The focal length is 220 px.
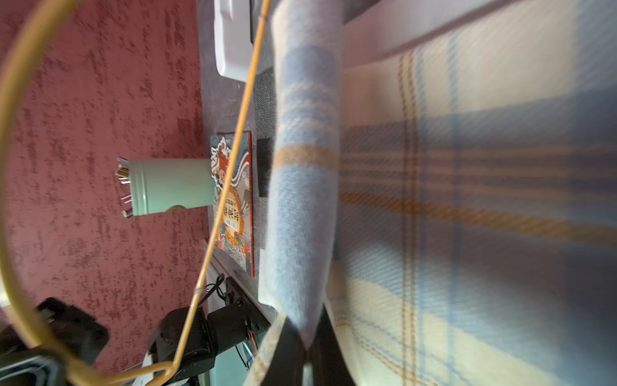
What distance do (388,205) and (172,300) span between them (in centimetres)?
70.1

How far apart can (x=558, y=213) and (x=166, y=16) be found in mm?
740

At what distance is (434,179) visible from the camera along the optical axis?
112 millimetres

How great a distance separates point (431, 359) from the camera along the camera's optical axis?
0.398ft

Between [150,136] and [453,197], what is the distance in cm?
63.8

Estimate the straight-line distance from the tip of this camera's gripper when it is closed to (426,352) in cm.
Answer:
8.2

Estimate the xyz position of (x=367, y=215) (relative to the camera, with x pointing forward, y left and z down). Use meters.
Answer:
(0.147, -0.043, 0.017)

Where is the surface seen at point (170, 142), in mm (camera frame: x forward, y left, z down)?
(563, 349, -113)

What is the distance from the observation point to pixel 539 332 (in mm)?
89

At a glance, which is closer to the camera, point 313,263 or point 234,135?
point 313,263

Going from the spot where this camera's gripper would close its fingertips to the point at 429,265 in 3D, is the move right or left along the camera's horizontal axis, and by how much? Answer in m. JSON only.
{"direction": "right", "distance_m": 0.068}

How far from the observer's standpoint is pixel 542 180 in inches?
3.27

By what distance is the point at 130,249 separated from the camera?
53.9 centimetres

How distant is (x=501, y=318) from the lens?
3.86 inches

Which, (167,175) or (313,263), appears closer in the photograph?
(313,263)

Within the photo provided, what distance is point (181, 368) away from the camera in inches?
11.33

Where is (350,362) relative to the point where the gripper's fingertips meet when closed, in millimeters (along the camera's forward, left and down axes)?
(81, -36, 81)

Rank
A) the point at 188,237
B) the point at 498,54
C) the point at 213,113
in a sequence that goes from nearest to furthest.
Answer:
1. the point at 498,54
2. the point at 213,113
3. the point at 188,237

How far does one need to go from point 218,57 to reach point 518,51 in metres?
0.321

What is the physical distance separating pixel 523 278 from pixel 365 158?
9.2 centimetres

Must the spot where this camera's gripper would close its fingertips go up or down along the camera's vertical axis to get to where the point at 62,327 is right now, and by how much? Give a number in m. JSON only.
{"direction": "down", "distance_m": 0.063}

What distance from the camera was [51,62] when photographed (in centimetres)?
42.4

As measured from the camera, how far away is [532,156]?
0.084m

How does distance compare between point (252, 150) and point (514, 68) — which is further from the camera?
point (252, 150)

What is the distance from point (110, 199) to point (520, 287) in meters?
0.683

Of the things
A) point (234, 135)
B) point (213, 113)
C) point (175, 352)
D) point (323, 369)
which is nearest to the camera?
point (323, 369)

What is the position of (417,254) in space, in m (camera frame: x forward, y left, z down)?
(0.123, -0.064, 0.035)
